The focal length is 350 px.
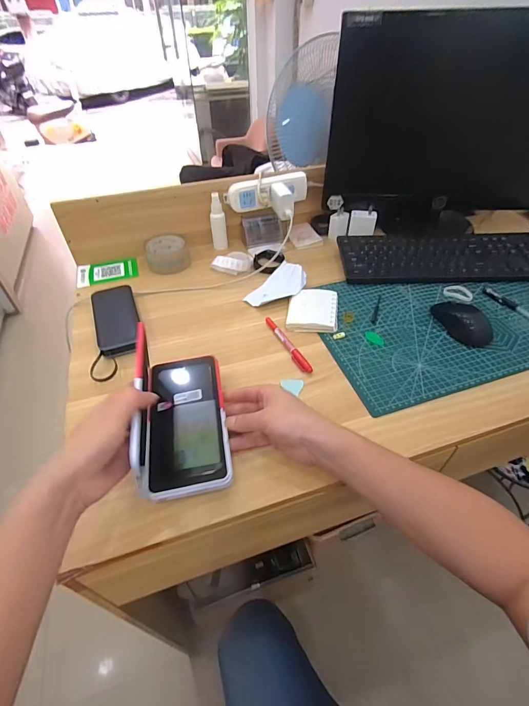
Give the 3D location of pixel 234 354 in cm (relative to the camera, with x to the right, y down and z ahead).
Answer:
(-4.8, 0.2, 56.5)

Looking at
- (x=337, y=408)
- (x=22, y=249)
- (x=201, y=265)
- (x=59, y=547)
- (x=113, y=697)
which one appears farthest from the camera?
(x=22, y=249)

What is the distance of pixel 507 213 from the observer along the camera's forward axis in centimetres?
86.6

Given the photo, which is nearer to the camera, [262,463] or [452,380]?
[262,463]

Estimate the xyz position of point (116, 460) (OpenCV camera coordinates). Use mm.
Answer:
(-147, 107, 351)

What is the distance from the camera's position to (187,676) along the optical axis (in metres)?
0.853

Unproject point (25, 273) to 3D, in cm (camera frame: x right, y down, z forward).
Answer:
(-140.9, -47.0, 208.2)

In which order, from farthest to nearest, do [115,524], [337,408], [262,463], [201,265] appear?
[201,265]
[337,408]
[262,463]
[115,524]

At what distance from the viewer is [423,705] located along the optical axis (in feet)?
2.665

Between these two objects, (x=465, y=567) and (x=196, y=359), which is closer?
(x=465, y=567)

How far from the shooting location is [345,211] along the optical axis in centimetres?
79.1

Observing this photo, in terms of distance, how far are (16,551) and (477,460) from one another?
106.0 centimetres

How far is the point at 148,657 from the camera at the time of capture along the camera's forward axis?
873 millimetres

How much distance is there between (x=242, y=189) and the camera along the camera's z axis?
71.8 centimetres

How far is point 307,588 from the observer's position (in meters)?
1.008

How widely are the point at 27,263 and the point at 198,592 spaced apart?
7.144 ft

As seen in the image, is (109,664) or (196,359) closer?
(196,359)

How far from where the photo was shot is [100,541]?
365 mm

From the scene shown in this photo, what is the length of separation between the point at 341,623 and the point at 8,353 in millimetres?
1699

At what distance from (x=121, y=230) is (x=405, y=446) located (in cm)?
65.7

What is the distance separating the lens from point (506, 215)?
0.863 meters

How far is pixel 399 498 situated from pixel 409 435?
119mm

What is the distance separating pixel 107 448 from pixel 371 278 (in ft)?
1.786
